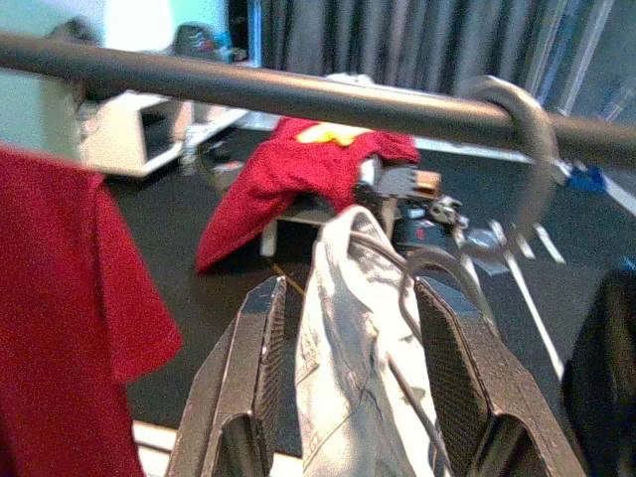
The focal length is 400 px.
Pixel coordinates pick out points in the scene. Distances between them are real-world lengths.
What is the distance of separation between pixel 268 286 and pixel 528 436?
0.06 metres

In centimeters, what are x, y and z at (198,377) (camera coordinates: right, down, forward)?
(-2.2, 2.7, 7.4)

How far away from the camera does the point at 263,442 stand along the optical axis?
0.07 meters

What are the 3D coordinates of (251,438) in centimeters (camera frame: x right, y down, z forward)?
(-1.2, 3.7, 6.9)

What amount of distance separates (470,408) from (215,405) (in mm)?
46

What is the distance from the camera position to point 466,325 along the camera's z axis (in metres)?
0.08

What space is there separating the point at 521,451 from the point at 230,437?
0.162 feet

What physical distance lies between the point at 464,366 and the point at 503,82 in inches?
4.02

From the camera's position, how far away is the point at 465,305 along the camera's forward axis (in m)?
0.09

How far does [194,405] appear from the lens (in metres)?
0.07

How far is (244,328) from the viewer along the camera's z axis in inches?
3.21

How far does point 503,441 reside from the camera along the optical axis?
0.07 metres

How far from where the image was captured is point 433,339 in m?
0.09

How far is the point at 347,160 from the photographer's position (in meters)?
1.16

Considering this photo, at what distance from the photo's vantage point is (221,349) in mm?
80

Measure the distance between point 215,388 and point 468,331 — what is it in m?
0.05

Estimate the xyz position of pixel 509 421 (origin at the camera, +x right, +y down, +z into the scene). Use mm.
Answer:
(33, 32, 66)
